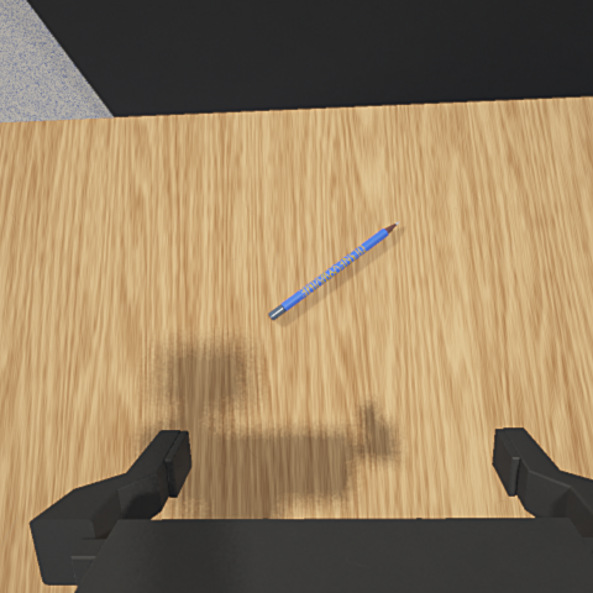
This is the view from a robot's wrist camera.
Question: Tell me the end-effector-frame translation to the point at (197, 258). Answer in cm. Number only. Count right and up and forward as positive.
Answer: [-12.3, 0.8, 27.0]

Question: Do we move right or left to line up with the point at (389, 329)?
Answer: right

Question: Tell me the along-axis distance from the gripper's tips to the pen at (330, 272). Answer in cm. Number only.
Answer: 25.7

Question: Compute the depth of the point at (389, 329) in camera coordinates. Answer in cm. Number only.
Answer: 40.1

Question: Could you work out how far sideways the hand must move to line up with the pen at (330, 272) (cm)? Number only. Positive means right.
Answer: -0.7

